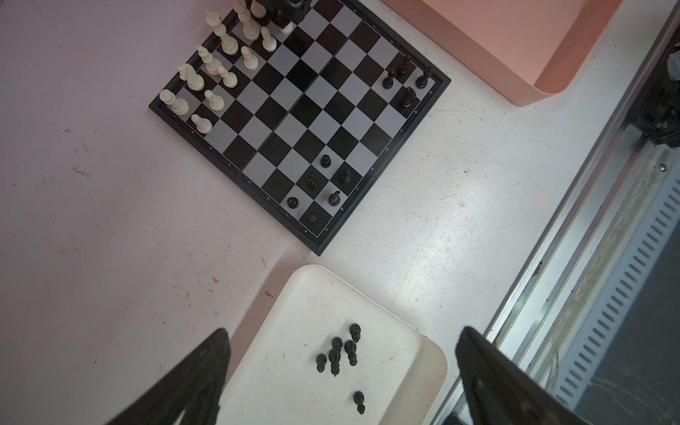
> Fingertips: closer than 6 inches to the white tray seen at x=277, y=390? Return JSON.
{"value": false}
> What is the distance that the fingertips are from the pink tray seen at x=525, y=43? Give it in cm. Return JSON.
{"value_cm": 40.8}
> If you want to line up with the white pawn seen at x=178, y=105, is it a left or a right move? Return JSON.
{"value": "left"}
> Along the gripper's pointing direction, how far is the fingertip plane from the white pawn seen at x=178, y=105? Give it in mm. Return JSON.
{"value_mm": 221}
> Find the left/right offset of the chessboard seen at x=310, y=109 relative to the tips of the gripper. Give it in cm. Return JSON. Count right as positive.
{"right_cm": -3.2}
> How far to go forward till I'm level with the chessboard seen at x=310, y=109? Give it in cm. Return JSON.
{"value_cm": 23.2}
